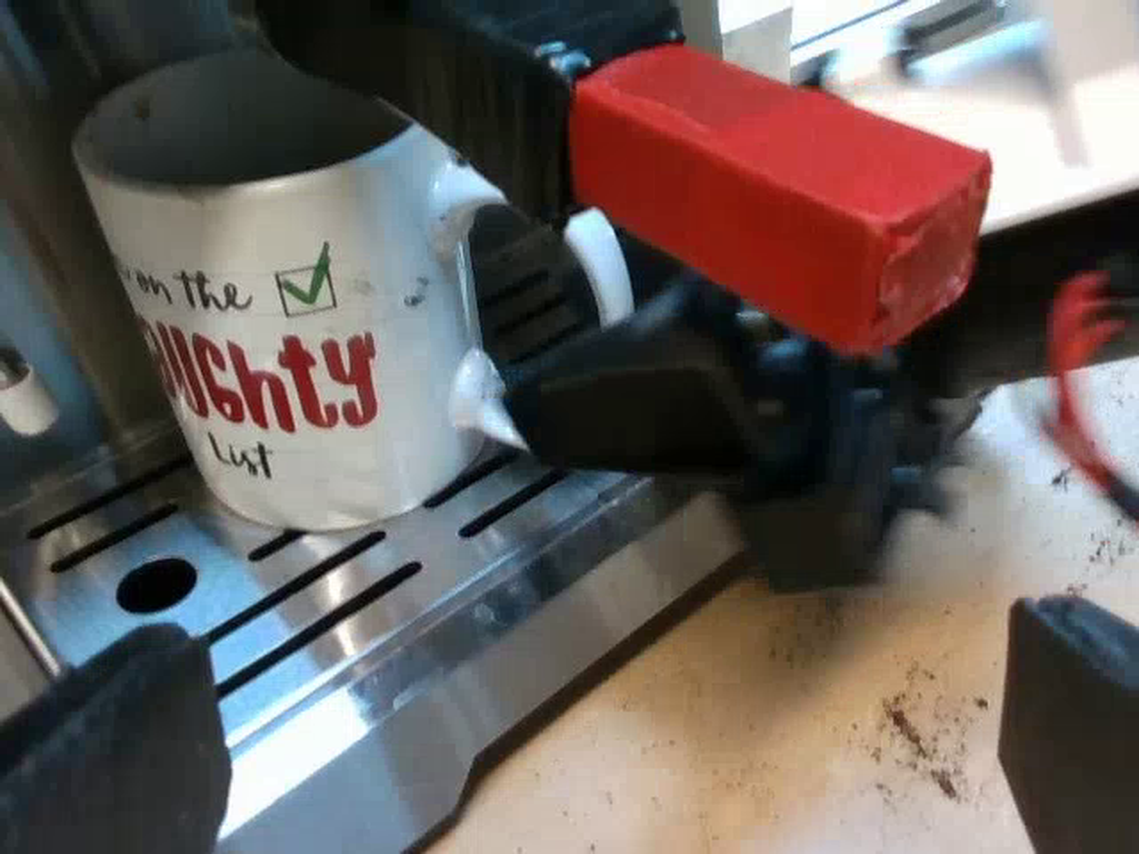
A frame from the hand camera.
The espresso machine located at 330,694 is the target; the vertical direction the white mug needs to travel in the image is down.
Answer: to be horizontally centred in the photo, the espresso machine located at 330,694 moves right.
